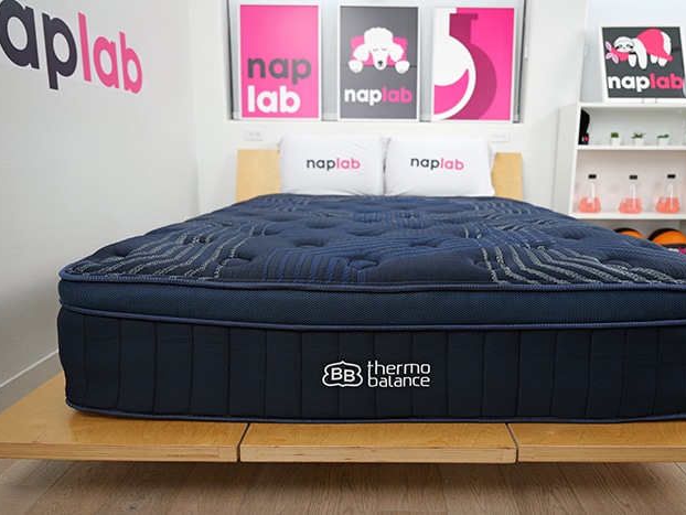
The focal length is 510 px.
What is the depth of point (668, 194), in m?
2.990
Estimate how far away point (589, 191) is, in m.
2.986
